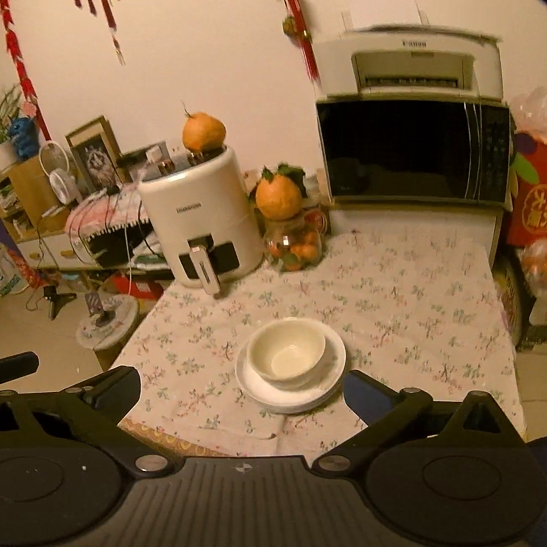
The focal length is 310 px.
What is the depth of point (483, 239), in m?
0.648
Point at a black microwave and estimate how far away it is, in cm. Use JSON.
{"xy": [384, 149], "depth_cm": 58.0}
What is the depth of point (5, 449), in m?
0.047
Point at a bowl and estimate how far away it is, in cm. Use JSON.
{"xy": [285, 350], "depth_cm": 50.2}
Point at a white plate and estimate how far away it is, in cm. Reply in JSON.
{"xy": [281, 401], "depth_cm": 44.9}
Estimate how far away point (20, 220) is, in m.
1.440
